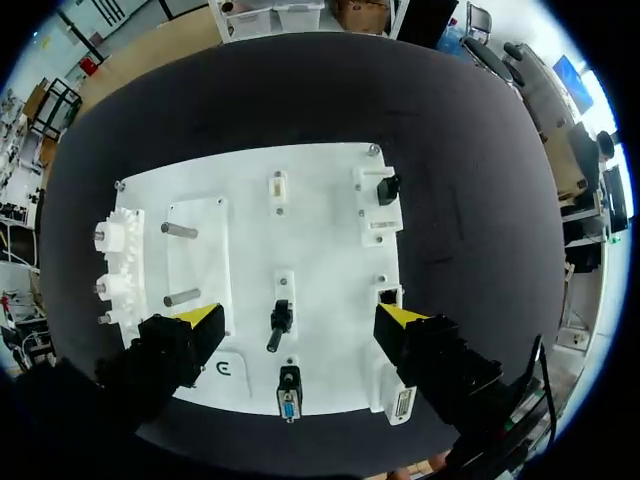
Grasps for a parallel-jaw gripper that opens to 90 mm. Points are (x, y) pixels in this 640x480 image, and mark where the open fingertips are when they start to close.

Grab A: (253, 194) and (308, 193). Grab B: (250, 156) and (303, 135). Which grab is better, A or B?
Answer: A

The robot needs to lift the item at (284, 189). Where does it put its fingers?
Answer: [[257, 194], [303, 193]]

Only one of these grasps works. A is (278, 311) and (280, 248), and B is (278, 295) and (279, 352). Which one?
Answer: B

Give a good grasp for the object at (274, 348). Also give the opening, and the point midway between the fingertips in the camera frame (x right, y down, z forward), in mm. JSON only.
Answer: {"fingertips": [[256, 324], [303, 315]], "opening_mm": 32, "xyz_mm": [-19, 56, 127]}

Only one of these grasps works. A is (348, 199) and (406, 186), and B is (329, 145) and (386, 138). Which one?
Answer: A

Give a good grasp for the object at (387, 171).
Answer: [[353, 196], [406, 195]]

